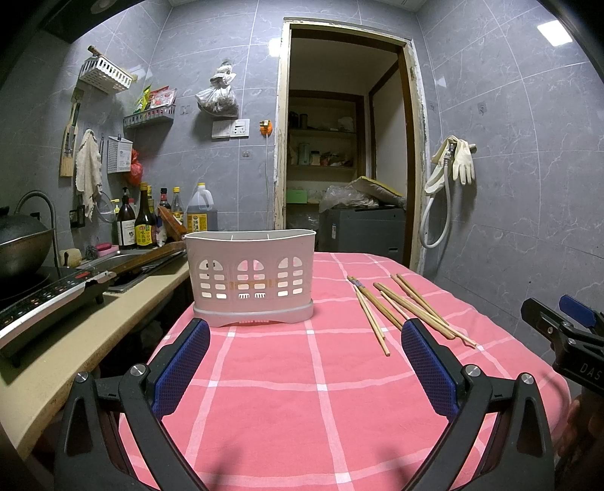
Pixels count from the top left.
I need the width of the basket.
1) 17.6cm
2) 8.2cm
1
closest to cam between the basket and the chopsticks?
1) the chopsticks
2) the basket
2
